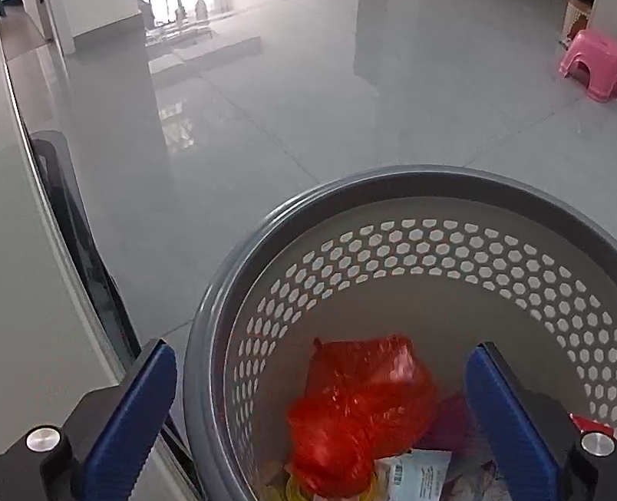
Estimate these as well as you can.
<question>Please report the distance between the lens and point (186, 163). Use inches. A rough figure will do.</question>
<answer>I'd estimate 55 inches.</answer>
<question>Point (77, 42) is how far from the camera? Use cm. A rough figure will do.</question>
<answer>Point (77, 42) sits about 198 centimetres away.</answer>
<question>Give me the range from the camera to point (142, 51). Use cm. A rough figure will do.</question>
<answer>Close to 192 centimetres.</answer>
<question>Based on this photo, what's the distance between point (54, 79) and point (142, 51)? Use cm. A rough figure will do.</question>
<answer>I get 43 centimetres.</answer>
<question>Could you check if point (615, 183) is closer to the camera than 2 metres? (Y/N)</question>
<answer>Y</answer>
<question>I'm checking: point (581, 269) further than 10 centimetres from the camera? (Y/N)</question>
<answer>Y</answer>
